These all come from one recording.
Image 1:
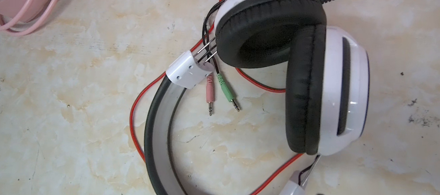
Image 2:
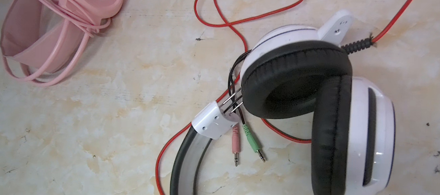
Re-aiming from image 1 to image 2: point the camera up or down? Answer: up
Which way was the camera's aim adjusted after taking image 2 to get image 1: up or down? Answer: down
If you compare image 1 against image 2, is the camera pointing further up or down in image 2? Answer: up
